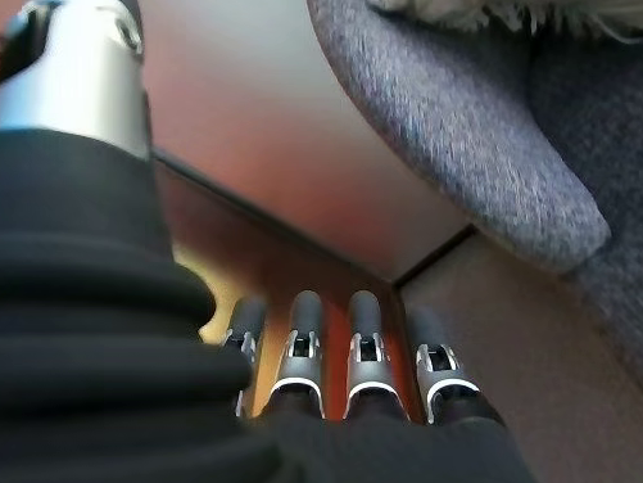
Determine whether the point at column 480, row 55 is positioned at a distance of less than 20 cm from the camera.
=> no
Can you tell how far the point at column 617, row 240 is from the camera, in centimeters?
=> Roughly 31.4 cm.
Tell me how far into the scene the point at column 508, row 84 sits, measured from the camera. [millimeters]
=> Estimated at 431 mm.
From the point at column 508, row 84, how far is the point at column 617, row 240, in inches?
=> Approximately 8.4 in.
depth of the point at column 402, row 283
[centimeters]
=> About 104.1 cm from the camera.
